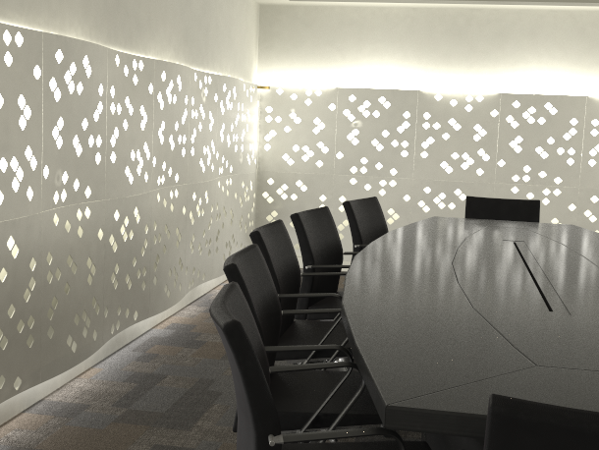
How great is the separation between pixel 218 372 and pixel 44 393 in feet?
2.59

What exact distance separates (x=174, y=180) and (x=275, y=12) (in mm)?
2420

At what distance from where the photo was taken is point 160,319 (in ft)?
15.8

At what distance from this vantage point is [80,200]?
3577mm

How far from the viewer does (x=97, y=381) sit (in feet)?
12.1

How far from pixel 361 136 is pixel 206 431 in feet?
12.3

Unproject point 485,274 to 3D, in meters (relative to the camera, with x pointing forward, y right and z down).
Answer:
(2.86, 0.61, 0.16)

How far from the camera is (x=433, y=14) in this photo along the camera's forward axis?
21.3ft

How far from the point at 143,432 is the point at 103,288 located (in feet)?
3.00

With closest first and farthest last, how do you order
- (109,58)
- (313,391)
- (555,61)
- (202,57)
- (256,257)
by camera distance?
(313,391) < (256,257) < (109,58) < (202,57) < (555,61)

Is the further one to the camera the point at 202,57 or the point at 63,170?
the point at 202,57

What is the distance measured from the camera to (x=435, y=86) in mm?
6544

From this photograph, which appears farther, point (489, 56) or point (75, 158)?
point (489, 56)

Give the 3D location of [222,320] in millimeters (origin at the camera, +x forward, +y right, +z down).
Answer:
(1625, -144, 179)

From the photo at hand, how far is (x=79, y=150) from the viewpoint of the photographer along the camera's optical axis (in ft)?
11.9

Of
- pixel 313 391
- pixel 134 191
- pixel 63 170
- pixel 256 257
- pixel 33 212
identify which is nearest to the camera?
pixel 313 391

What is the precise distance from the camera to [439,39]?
21.3 ft

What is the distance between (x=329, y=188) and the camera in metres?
6.62

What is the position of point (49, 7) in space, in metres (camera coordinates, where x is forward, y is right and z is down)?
(3.30, -0.95, -0.82)

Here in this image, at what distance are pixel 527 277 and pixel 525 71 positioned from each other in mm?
3914

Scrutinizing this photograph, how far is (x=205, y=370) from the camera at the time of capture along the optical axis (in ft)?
12.9

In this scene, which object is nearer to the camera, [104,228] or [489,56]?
[104,228]

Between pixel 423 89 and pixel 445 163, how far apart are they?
577 mm
